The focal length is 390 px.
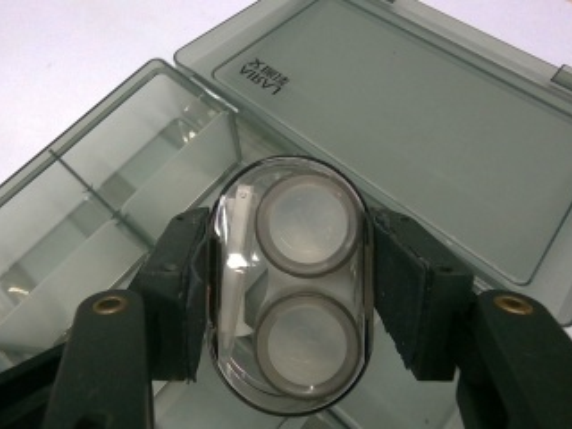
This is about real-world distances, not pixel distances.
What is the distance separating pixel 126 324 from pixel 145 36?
230mm

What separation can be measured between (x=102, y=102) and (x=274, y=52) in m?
0.10

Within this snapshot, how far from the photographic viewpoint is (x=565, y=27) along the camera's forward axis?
0.788 ft

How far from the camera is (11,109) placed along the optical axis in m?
0.21

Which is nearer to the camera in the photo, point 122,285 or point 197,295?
point 197,295

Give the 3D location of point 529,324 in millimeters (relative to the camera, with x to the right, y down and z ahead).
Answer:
(39, 17, 64)

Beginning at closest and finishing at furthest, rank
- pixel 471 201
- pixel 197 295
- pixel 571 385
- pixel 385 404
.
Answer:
1. pixel 571 385
2. pixel 197 295
3. pixel 385 404
4. pixel 471 201

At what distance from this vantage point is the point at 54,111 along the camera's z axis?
0.705ft

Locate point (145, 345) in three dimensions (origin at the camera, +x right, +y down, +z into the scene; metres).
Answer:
(-0.021, 0.019, 0.056)

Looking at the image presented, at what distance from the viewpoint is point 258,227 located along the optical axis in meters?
0.08

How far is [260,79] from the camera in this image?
207 millimetres

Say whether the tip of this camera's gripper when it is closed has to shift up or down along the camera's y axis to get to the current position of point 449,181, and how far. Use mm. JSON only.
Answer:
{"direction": "up", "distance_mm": 24}

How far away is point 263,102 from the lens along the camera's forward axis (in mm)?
200

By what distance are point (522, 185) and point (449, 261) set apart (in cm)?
14.5

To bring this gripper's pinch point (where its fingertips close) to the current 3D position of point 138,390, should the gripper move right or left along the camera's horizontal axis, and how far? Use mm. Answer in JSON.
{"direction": "left", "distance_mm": 19}

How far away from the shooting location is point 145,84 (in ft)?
0.57

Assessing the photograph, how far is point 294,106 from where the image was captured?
203 mm

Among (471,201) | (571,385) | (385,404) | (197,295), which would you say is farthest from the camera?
(471,201)

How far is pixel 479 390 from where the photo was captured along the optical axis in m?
0.07

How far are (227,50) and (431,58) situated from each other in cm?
11.4

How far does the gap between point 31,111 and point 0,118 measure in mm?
18

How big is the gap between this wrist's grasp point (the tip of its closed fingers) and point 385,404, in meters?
0.09

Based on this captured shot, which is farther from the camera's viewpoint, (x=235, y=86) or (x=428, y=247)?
(x=235, y=86)

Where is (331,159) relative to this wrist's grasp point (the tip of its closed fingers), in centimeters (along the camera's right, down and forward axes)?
(2.2, -3.5, 8.0)

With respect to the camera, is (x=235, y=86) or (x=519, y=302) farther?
(x=235, y=86)

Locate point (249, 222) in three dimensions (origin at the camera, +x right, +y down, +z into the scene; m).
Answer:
(-0.008, 0.002, 0.085)

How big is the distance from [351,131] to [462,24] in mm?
98
